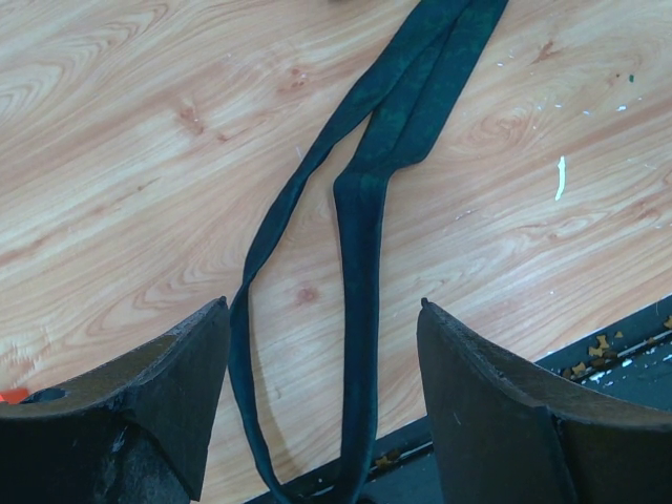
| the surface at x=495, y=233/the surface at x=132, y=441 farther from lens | The surface at x=495, y=233. |
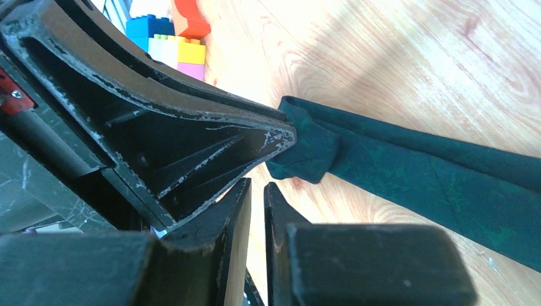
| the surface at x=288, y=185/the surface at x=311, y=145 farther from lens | The surface at x=288, y=185. |
